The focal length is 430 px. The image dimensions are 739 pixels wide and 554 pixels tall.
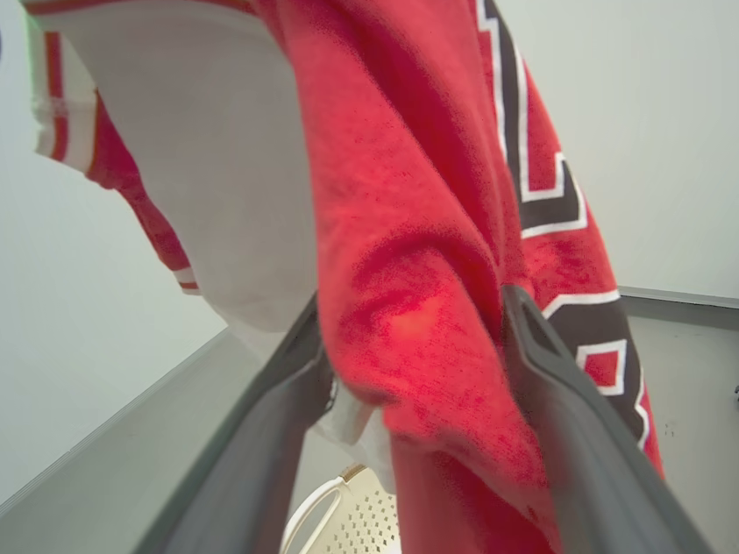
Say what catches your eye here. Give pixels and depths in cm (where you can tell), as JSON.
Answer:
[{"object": "hanging red fabric", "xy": [407, 166]}, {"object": "cream perforated basket", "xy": [355, 525], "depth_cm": 50.0}]

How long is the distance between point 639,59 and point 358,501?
69.8cm

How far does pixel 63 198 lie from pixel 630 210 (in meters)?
0.90

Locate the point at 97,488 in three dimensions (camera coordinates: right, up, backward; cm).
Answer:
(-45.7, -35.7, -76.2)

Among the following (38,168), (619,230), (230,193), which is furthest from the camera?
(619,230)

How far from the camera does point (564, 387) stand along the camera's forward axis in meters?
0.08

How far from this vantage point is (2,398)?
67.7 centimetres

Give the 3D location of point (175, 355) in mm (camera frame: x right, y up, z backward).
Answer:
(-372, -151, -866)

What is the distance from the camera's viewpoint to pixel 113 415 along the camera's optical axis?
0.83 m

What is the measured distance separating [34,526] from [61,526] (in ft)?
0.18

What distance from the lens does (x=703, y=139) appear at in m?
0.57

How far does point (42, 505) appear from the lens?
29.93 inches

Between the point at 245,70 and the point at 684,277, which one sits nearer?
the point at 245,70

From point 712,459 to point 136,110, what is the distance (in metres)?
0.72

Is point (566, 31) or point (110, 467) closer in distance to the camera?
point (566, 31)

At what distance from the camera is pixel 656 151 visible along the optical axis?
0.62 m

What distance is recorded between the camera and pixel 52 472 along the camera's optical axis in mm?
813

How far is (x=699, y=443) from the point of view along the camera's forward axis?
1.828 ft
